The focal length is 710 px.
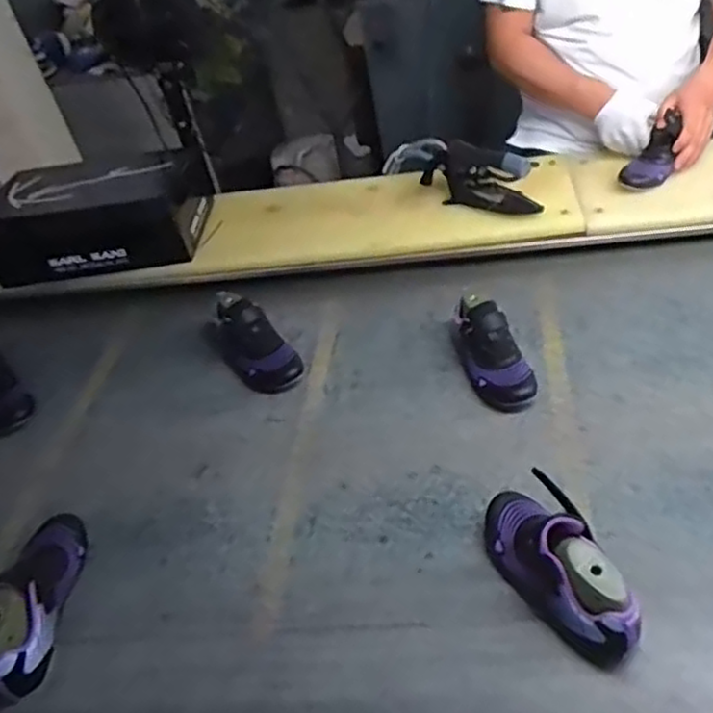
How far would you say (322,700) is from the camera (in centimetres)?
70.1

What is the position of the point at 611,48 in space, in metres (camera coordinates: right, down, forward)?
(0.493, -0.595, 1.309)

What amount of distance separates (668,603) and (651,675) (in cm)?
7.4

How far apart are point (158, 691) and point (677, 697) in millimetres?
499

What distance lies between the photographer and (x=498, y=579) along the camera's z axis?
0.75 m

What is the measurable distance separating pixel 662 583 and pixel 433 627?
23.6cm

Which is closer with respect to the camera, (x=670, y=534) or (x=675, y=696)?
(x=675, y=696)

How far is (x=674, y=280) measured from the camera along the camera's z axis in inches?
41.91

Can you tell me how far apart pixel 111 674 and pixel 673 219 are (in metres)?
1.01

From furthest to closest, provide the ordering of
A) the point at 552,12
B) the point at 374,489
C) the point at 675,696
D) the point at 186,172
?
1. the point at 186,172
2. the point at 552,12
3. the point at 374,489
4. the point at 675,696

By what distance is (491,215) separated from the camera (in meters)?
1.20

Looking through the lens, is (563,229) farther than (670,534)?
Yes

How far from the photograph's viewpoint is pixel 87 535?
0.89 meters

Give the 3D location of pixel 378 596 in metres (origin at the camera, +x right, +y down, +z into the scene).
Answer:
(0.026, 0.253, 0.764)

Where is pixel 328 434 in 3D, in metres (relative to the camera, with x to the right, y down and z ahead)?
(-0.034, 0.103, 0.957)

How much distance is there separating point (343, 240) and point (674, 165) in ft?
1.95

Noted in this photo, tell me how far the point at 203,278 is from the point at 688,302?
0.80 m

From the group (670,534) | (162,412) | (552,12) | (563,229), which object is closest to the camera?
(670,534)

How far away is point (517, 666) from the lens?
67.9 centimetres

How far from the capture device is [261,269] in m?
1.27

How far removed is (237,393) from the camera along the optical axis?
3.421 feet

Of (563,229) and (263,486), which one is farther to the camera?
(563,229)

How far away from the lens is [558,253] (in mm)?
1158
